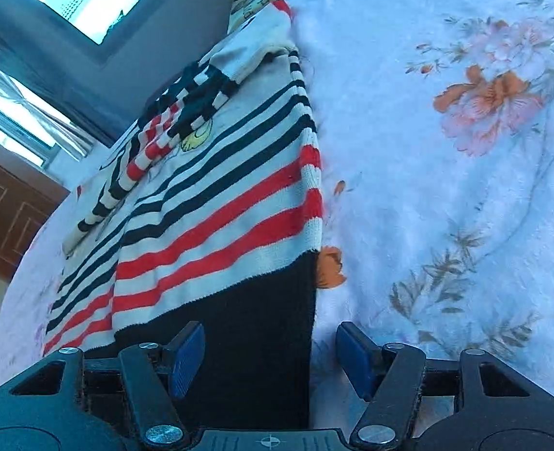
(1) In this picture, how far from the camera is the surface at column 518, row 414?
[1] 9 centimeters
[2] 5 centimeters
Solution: 2
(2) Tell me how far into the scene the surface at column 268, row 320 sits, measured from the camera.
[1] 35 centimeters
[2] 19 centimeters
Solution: 2
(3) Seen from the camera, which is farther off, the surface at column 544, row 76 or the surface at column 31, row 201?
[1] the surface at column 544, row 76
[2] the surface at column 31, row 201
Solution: 2
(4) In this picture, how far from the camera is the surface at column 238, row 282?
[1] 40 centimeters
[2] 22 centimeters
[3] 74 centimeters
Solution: 2
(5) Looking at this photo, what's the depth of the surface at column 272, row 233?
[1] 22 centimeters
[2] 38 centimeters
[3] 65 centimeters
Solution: 1
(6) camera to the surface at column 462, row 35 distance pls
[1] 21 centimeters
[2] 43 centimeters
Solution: 1
